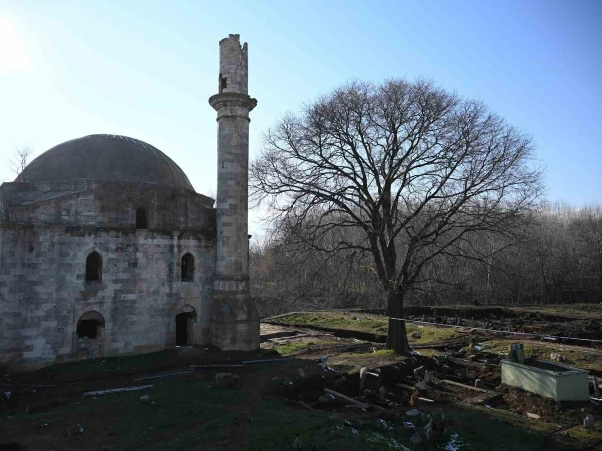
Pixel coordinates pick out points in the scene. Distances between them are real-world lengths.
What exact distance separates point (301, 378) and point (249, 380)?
171 cm

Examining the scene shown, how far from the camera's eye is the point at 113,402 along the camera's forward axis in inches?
456

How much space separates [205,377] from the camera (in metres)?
14.4

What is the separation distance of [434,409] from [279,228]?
8.47 m

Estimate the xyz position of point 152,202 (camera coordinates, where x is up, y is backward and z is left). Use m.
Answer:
(0.96, -17.82, 6.21)

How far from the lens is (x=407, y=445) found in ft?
30.6

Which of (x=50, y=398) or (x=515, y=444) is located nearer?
(x=515, y=444)

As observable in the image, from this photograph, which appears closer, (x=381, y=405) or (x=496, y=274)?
(x=381, y=405)

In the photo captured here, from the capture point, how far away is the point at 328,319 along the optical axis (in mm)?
27381

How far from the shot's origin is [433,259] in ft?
58.5

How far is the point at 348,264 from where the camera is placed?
17211 mm

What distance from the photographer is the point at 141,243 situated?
17.2 metres

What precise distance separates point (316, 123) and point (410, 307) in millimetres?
19878

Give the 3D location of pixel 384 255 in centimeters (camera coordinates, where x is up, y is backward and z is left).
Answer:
(-119, -1689, -329)

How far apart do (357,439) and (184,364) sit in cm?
907

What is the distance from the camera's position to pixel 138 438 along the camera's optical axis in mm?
9163

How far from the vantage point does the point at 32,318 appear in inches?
576

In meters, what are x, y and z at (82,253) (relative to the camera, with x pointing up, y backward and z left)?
(-1.06, -15.85, 8.15)

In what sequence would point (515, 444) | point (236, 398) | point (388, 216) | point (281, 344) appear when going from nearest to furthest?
point (515, 444) < point (236, 398) < point (388, 216) < point (281, 344)

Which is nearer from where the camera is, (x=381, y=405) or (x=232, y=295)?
(x=381, y=405)

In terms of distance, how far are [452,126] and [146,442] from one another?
1386 centimetres

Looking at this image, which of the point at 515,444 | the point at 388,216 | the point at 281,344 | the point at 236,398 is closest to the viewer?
the point at 515,444

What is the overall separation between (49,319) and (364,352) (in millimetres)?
12338
